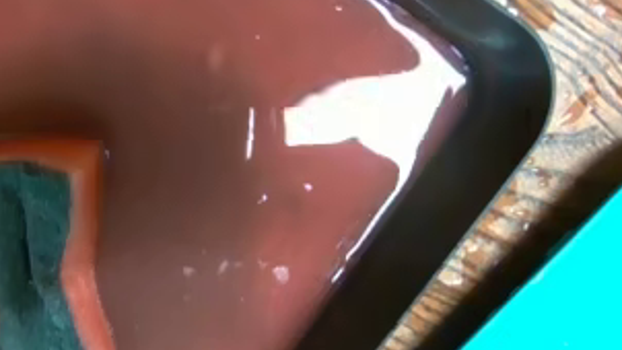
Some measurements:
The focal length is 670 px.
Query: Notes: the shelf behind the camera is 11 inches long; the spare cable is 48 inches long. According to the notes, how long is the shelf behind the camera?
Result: The shelf behind the camera is 11 inches long.
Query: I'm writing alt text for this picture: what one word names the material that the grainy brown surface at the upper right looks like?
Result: Wood
Query: I need to know: is the surface at [48, 311] nearer the camera than the point near [202, 153] is?
Result: yes
Query: Which one is more in the foreground, the surface at [17, 159] or the surface at [52, 116]?
Result: the surface at [17, 159]
Query: Nearer to camera: the surface at [561, 178], or the surface at [9, 54]?
Result: the surface at [9, 54]
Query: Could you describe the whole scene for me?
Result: This is a close-up of a glossy reddish-brown area with a thick dark rim, with a bright white reflection near its corner. At the left edge is a dark green object with an orange border. A grainy wood-like surface shows beyond the rim, and a bright cyan area fills the lower right corner.
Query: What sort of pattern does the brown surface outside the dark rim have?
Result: Streaky wood grain
Query: Looking at this photo, what's the depth of the surface at [460, 114]? Roughly is fine.
Result: 238 millimeters
